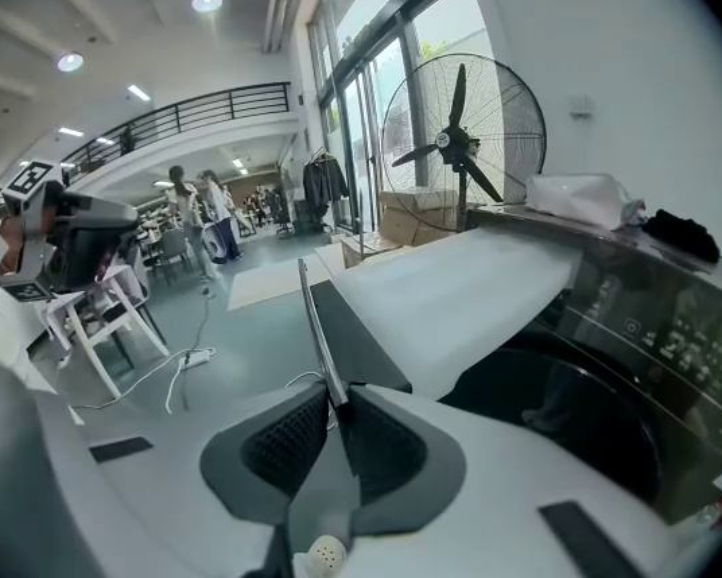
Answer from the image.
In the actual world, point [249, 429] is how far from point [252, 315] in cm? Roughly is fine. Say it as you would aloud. One hundred eighty-three centimetres
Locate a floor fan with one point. [462, 135]
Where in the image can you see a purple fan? Not in frame
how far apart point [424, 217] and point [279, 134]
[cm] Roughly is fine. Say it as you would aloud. Four hundred fifty-five centimetres
